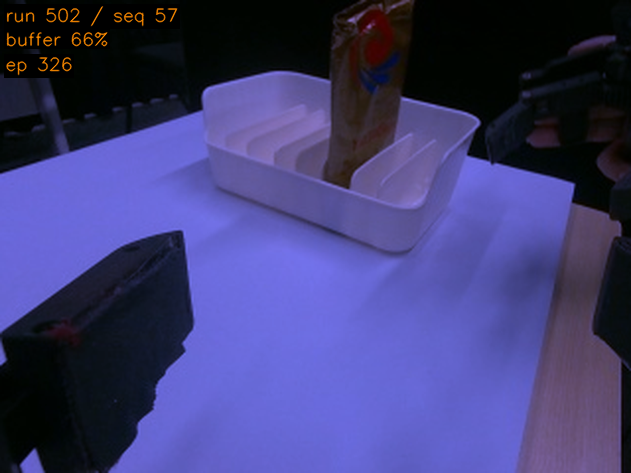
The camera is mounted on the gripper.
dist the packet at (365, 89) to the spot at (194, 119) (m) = 0.35
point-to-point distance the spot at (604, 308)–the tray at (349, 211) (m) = 0.27
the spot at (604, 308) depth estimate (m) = 0.08
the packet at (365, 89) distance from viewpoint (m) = 0.32
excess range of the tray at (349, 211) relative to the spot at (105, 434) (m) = 0.28
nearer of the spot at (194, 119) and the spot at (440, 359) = spot at (440, 359)
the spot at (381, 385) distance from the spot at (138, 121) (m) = 2.45
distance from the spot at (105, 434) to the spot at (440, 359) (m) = 0.23
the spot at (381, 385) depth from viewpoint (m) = 0.25
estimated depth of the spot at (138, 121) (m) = 2.38
